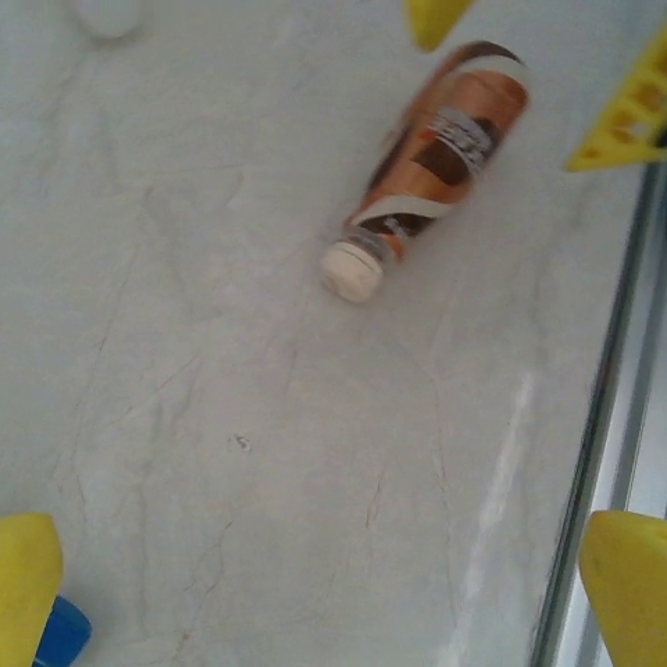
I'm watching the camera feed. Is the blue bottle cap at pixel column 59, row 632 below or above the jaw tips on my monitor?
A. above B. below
B
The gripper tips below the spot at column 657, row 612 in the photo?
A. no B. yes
A
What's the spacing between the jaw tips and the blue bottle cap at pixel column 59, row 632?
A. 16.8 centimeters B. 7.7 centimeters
A
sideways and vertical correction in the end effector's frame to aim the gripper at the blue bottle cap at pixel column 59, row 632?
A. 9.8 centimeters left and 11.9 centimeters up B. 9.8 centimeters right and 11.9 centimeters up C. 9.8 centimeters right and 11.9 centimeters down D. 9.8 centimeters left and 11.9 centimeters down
D
